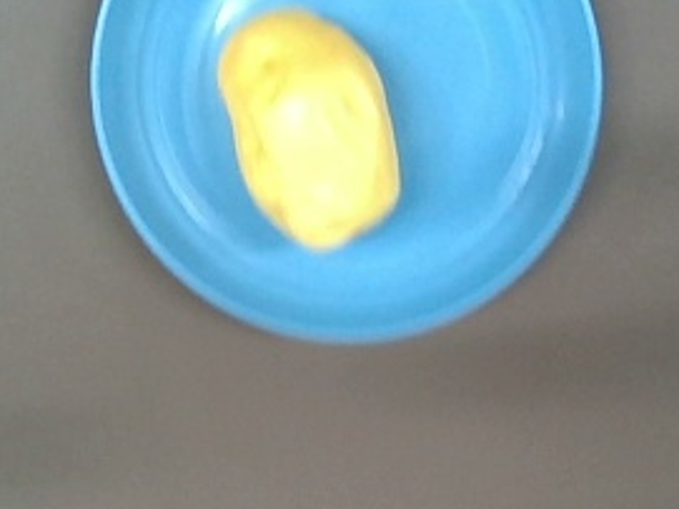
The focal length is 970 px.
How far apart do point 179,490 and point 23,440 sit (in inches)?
2.83

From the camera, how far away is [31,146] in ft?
1.333

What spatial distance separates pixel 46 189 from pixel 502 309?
200mm

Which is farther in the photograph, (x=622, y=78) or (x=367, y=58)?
(x=622, y=78)

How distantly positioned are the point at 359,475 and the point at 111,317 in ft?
0.428

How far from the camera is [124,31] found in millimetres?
382

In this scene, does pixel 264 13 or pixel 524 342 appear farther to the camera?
pixel 524 342

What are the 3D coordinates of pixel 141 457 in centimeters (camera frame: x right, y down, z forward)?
(-8.8, 9.1, 43.4)

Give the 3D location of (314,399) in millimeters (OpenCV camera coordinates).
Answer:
(-11, 65, 429)

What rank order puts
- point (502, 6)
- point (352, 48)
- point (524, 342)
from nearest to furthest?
point (352, 48) → point (502, 6) → point (524, 342)

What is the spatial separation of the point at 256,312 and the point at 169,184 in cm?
6.3

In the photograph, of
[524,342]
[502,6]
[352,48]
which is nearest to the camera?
[352,48]

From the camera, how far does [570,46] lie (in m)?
0.382

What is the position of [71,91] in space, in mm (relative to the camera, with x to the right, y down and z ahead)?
(-109, -66, 402)

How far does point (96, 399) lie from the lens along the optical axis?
429 millimetres

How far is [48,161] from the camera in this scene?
407mm

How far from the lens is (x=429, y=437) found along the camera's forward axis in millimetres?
433

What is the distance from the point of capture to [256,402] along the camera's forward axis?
429mm

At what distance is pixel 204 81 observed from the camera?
396mm

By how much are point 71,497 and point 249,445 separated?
0.277 feet

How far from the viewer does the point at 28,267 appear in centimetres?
41.7

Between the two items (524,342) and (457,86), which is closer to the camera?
(457,86)

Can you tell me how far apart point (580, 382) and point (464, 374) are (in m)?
0.052
